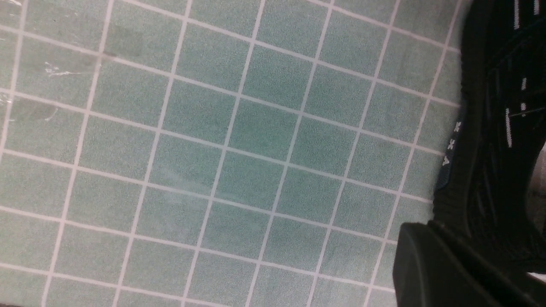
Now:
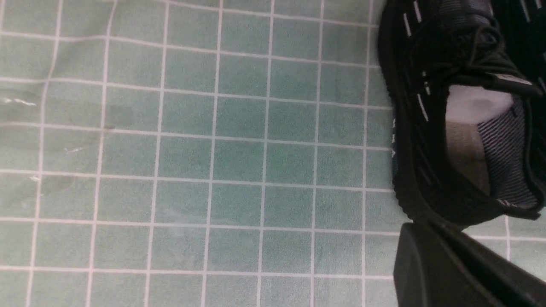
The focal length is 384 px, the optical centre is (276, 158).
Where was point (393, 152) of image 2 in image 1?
[446, 160]
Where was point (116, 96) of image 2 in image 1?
[124, 14]
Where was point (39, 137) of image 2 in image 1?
[15, 48]
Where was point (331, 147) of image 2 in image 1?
[375, 138]
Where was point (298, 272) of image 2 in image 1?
[302, 268]
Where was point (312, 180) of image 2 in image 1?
[344, 171]
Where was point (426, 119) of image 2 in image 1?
[509, 144]
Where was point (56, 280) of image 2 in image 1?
[20, 225]
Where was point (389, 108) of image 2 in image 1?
[456, 105]
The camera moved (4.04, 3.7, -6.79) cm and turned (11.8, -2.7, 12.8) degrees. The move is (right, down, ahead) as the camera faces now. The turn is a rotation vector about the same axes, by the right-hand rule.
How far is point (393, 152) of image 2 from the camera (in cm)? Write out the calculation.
Match in image 1: (446, 160)
Lens distortion: small
Corrected for the turn = (446, 160) rotated by (-11.8, 2.7, -12.8) degrees = (475, 199)
Disparity in x = 475 − 393 = 82 px
Pixels from centre = 475 − 276 = 199 px
Depth = (focal length × move right − pixels from centre × move ahead) / disparity = (384 × 4.04 − 199 × (-6.79)) / 82 = (1551.36 − (-1351.21)) / 82 = 2902.57 / 82 = 35.4 cm
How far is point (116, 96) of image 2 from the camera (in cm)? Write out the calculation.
Match in image 1: (124, 14)
Lens distortion: small
Corrected for the turn = (124, 14) rotated by (-11.8, 2.7, -12.8) degrees = (133, 132)
Disparity in y = 132 − 96 = 36 px
Pixels from centre = 132 − 158 = -26 px
Depth = (focal length × move down − pixels from centre × move ahead) / disparity = (384 × 3.7 − (-26) × (-6.79)) / 36 = (1420.8 − 176.54) / 36 = 1244.26 / 36 = 34.6 cm
